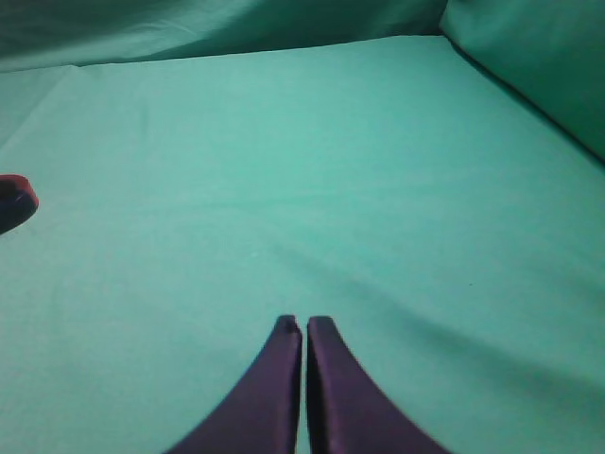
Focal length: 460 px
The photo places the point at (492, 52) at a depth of 52 cm.
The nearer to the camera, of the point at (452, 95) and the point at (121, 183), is the point at (121, 183).
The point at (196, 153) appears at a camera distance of 42 cm.
